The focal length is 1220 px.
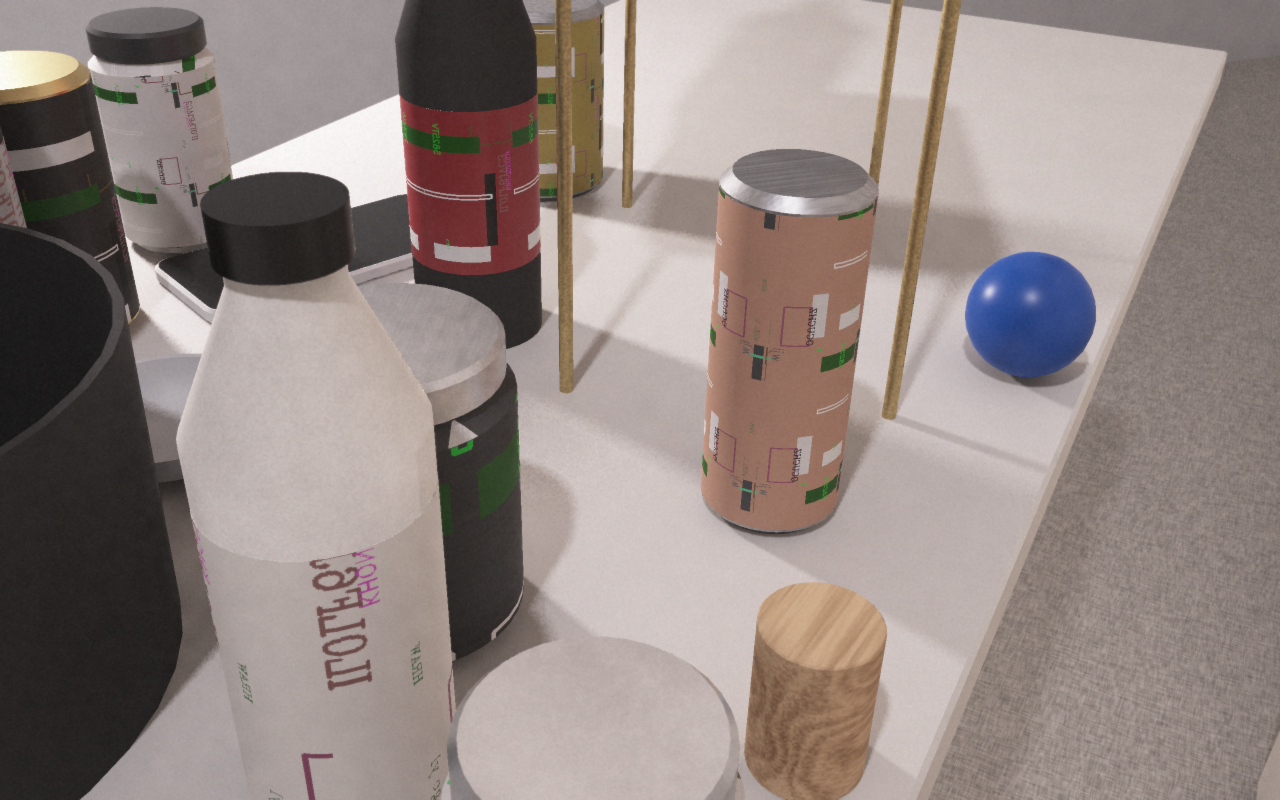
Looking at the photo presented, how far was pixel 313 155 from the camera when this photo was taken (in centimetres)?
78.3

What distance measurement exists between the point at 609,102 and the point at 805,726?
0.639 metres

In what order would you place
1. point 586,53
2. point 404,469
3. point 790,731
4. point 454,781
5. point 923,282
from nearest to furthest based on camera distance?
point 454,781
point 404,469
point 790,731
point 923,282
point 586,53

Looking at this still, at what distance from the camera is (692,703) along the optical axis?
0.249 metres

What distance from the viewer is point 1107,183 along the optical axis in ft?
2.541

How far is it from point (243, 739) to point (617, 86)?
699 mm

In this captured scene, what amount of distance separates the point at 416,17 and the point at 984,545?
30.8 centimetres

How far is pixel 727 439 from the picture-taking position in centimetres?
43.9

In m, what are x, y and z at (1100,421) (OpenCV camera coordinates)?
(0.767, 0.036, 2.031)

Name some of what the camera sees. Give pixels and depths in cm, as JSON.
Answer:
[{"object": "bottle", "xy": [316, 508], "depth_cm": 26.1}, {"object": "ball", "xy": [1030, 314], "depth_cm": 52.6}]

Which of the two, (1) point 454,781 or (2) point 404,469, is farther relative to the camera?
(2) point 404,469

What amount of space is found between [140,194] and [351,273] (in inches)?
4.70

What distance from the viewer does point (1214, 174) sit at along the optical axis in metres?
3.038

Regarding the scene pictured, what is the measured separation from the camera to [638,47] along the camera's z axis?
3.334 ft

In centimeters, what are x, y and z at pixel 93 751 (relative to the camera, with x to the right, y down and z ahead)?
(-15.4, 9.9, 34.5)

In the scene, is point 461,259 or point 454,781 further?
point 461,259

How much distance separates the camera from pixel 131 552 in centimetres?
34.8

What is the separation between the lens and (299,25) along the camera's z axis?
105.69 inches
